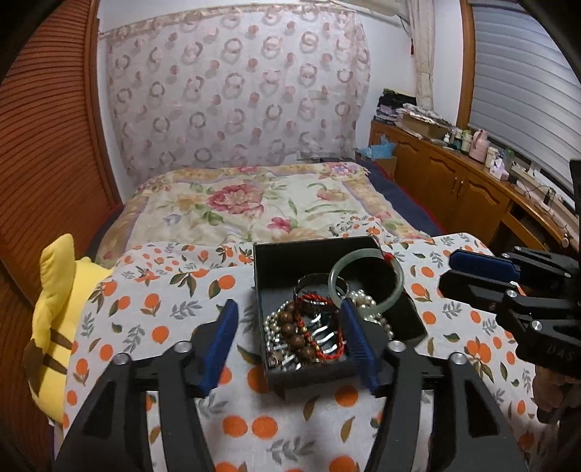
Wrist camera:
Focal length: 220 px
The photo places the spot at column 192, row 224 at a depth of 32 inches.
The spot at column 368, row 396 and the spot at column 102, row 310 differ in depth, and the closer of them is the spot at column 368, row 396.
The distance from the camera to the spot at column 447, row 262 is 11 inches.
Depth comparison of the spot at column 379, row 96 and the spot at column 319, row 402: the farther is the spot at column 379, row 96.
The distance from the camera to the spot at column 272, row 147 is 73 inches.
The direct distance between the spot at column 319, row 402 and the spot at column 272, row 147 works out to 79 inches.
